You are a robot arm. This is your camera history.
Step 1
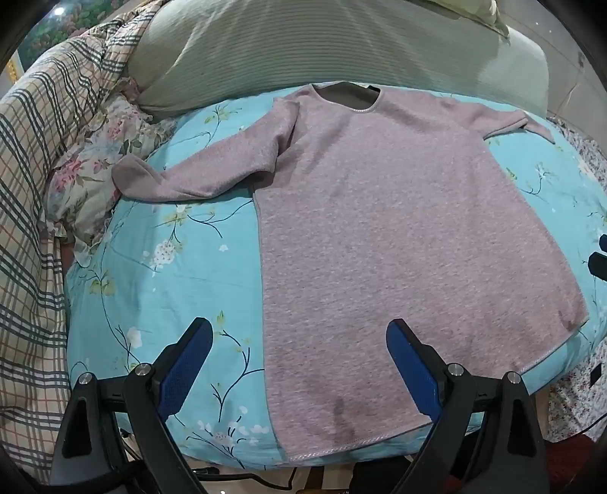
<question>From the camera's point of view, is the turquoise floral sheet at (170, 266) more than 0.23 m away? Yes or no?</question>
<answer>Yes</answer>
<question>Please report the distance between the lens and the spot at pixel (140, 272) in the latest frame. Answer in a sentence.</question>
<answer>The range from the camera to the spot at pixel (140, 272) in the latest frame is 0.30 m.</answer>
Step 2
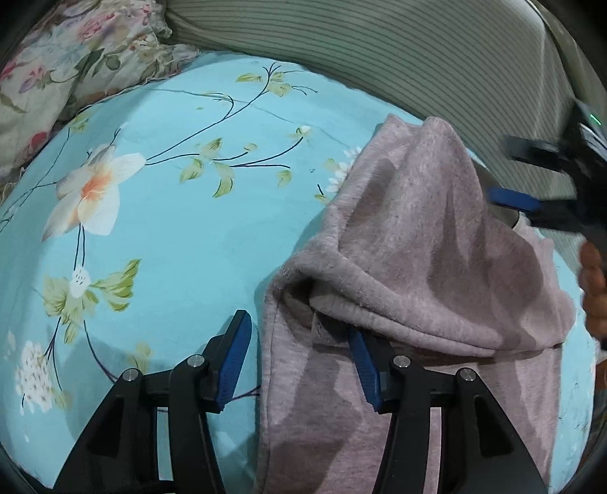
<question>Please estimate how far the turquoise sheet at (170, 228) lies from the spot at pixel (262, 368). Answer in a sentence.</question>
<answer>As the crow flies, the turquoise sheet at (170, 228) to the spot at pixel (262, 368) is 0.10 m.</answer>
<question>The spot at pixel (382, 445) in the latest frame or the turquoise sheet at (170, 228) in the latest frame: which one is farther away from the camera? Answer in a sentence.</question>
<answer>When the spot at pixel (382, 445) in the latest frame and the turquoise sheet at (170, 228) in the latest frame are compared by camera distance, the farther is the turquoise sheet at (170, 228) in the latest frame.</answer>
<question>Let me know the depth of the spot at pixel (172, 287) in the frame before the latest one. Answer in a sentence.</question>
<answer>From the lens, the spot at pixel (172, 287) in the frame before the latest one is about 0.28 m away.</answer>
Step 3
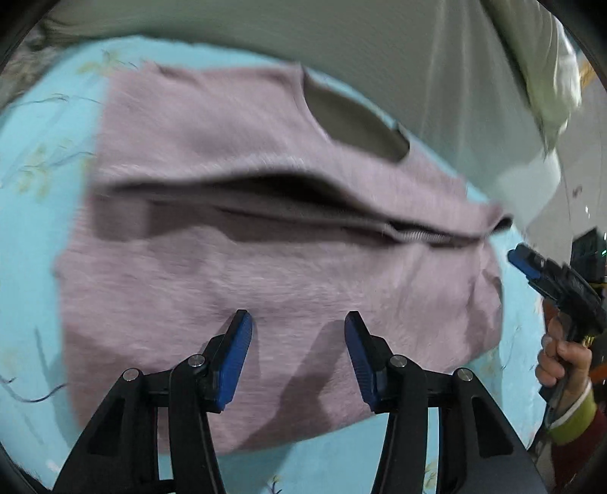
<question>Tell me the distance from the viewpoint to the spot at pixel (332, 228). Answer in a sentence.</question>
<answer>The spot at pixel (332, 228) sits 0.16 m from the camera.</answer>
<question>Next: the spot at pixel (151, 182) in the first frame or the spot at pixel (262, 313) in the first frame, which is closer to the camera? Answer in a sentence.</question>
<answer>Of the spot at pixel (151, 182) in the first frame and the spot at pixel (262, 313) in the first frame, the lower depth value goes to the spot at pixel (262, 313) in the first frame.</answer>
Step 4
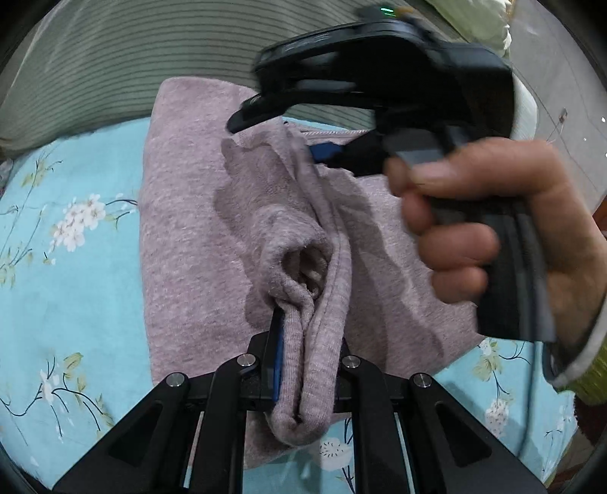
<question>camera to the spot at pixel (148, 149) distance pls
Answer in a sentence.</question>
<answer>The camera depth at the spot at pixel (148, 149) is 0.15 m.</answer>
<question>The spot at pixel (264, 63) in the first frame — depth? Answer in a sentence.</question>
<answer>The estimated depth of the spot at pixel (264, 63) in the first frame from the camera is 0.40 m.</answer>
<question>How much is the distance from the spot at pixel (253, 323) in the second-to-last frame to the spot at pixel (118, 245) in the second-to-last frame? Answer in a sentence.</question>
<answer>Going straight from the spot at pixel (253, 323) in the second-to-last frame to the spot at pixel (118, 245) in the second-to-last frame covers 0.09 m.</answer>
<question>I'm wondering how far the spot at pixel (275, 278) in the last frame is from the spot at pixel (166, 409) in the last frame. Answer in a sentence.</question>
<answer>The distance of the spot at pixel (166, 409) in the last frame from the spot at pixel (275, 278) in the last frame is about 0.07 m.</answer>
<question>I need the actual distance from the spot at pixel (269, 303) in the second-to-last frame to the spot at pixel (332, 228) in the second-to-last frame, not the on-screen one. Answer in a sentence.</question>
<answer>The vector from the spot at pixel (269, 303) in the second-to-last frame to the spot at pixel (332, 228) in the second-to-last frame has a length of 0.07 m.</answer>
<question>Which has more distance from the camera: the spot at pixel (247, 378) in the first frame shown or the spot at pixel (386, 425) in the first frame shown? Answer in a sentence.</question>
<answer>Between the spot at pixel (247, 378) in the first frame shown and the spot at pixel (386, 425) in the first frame shown, the one that lies farther from the camera is the spot at pixel (247, 378) in the first frame shown.</answer>
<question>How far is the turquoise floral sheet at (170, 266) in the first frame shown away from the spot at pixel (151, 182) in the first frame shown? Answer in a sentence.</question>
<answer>The distance from the turquoise floral sheet at (170, 266) in the first frame shown to the spot at pixel (151, 182) in the first frame shown is 0.21 m.</answer>
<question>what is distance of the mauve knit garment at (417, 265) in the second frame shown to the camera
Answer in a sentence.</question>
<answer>Looking through the camera, the mauve knit garment at (417, 265) in the second frame shown is about 0.12 m away.</answer>
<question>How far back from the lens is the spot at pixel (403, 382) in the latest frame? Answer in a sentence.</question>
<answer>The distance between the camera and the spot at pixel (403, 382) in the latest frame comes out to 0.07 m.</answer>
